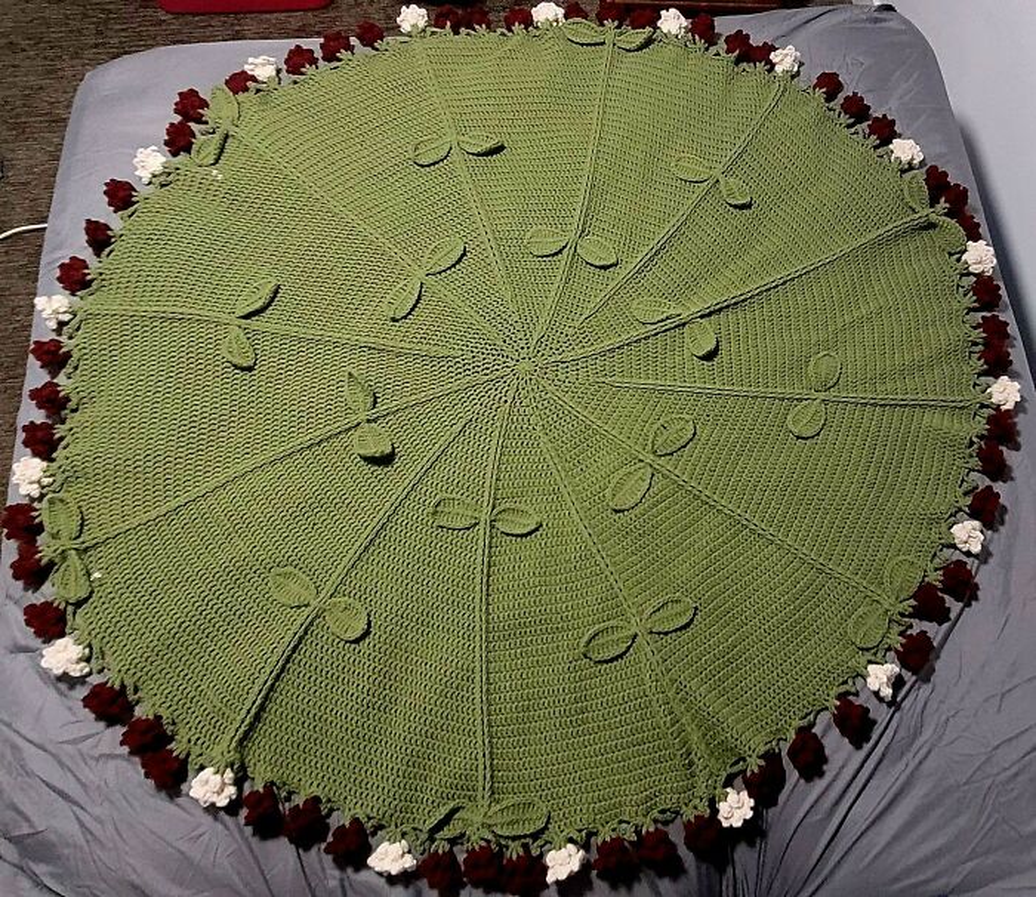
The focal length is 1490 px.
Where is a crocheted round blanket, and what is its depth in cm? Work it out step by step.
Position in the image: (517, 427)
Edge pixels: (51, 552), (990, 264)
Span in the image = sqrt((990 - 51)^2 + (552 - 264)^2) = 982 px
Real span ≈ 144.0 cm
Depth = focal length * real span / span in the image = 1490 * 144.0 / 982 = 218.5 cm
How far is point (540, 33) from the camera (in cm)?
243.8
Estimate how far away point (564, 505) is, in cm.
213.9
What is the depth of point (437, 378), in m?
2.185
